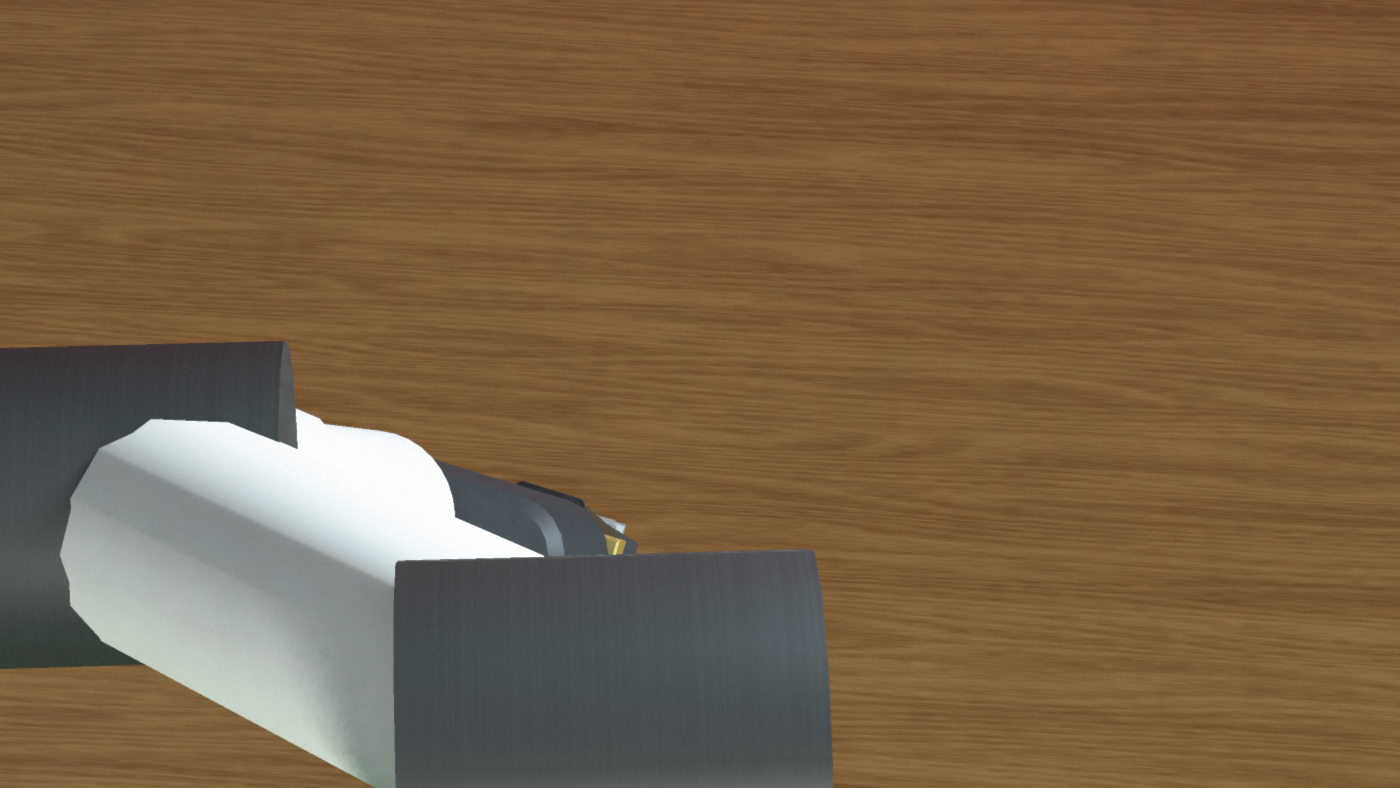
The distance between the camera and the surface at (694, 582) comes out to 60 cm.
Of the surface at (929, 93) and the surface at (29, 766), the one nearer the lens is the surface at (29, 766).
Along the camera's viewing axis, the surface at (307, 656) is 64 cm out.
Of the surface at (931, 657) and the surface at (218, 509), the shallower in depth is the surface at (218, 509).
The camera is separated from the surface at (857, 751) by 210 cm.
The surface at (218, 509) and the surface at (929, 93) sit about 180 cm from each other.
